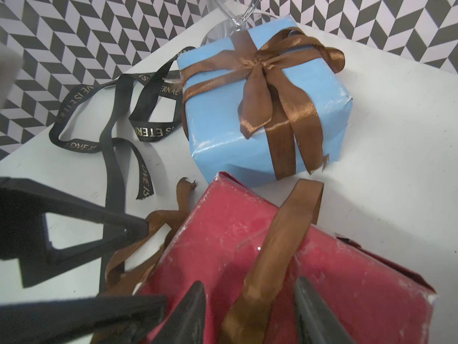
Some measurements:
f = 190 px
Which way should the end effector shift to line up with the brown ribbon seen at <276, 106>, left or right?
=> right
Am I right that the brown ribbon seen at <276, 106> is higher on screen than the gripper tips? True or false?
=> true
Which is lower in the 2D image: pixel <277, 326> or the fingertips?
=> pixel <277, 326>
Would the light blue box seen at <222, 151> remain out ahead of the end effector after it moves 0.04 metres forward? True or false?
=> true
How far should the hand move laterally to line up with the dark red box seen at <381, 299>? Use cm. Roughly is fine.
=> 6 centimetres right
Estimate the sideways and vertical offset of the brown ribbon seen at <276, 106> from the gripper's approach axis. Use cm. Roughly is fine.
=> 3 centimetres right, then 7 centimetres up
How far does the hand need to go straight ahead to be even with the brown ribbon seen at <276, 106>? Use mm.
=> 107 millimetres
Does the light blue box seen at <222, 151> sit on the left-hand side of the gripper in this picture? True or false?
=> true
